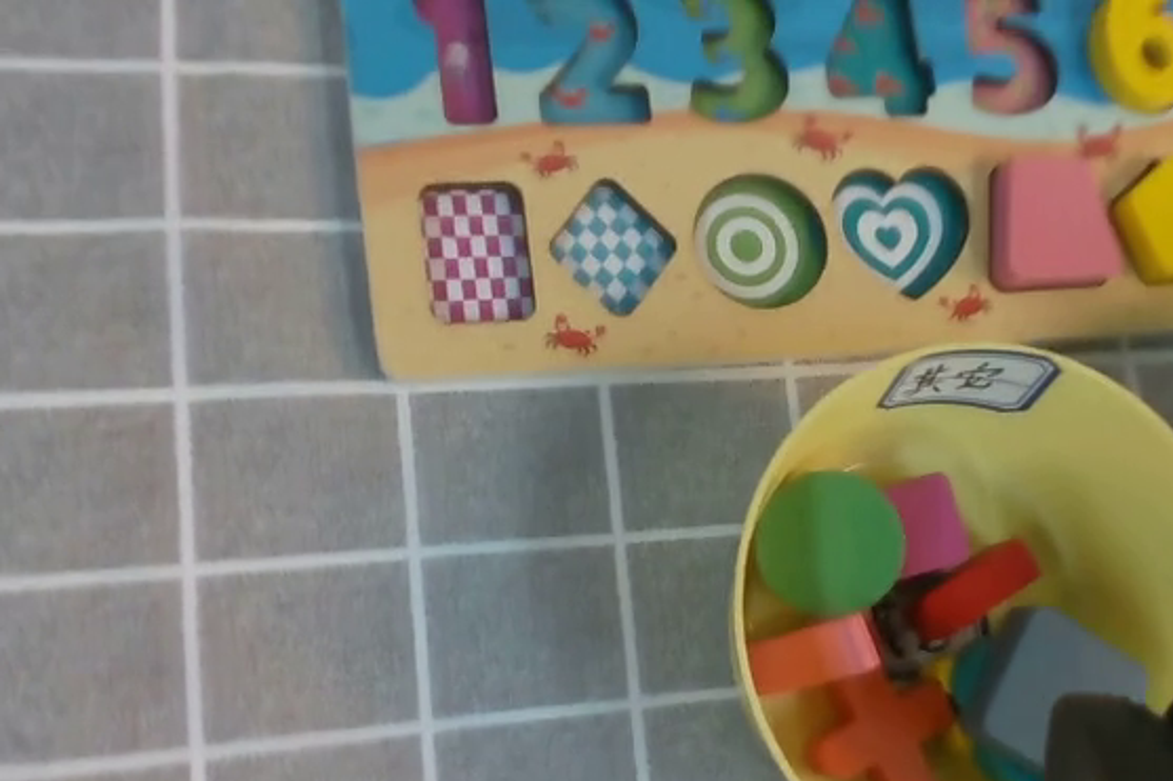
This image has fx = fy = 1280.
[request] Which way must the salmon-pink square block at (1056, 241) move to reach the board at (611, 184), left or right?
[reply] Left.
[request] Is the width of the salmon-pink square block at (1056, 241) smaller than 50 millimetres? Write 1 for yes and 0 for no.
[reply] 1
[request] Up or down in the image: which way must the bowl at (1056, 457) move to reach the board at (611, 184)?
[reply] Up.
